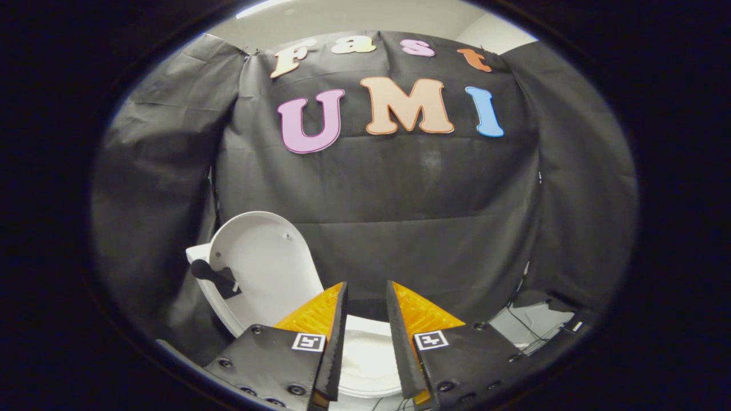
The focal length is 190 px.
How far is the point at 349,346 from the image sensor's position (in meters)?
0.434

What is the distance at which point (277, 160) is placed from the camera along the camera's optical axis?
0.688m

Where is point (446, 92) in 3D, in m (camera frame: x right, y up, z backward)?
(0.315, 0.563, -0.559)

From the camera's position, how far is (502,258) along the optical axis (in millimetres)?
666

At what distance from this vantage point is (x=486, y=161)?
624 millimetres

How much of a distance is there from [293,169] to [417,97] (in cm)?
58.7

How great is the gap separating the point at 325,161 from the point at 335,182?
105 mm

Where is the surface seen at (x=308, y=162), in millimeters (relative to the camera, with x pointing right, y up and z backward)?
(-240, 227, -686)

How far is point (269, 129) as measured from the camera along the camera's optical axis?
2.160ft

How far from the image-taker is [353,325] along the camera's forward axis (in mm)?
454

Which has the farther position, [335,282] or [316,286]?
[335,282]

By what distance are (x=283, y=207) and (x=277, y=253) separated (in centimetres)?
31.9

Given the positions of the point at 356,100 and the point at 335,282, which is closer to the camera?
the point at 356,100

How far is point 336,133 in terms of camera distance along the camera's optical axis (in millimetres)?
636

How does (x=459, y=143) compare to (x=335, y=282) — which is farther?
(x=335, y=282)

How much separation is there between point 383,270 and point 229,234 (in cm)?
57.0

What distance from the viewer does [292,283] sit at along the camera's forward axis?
473 mm

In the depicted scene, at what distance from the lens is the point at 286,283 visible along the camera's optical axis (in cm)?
45.3

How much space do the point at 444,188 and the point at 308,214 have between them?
536 millimetres

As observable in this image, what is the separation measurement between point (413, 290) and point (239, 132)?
114.3 centimetres

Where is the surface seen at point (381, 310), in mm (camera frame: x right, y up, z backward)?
(54, -495, -721)
